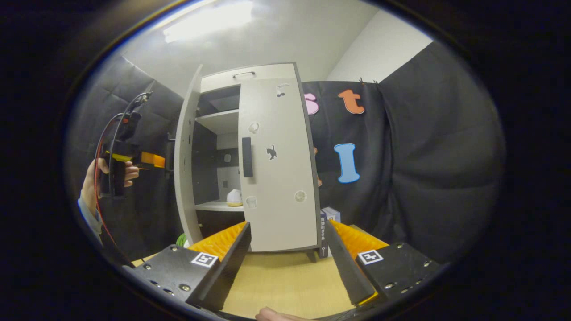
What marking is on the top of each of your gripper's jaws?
A black and white square marker
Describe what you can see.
A two-door white cabinet stands with its left door open in front of black curtains with colourful letters on them, while a hand holds a device at the left and your gripper's jaws reach in from below.
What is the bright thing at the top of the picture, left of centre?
It is a ceiling light.
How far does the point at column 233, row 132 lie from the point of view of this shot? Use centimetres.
82.4
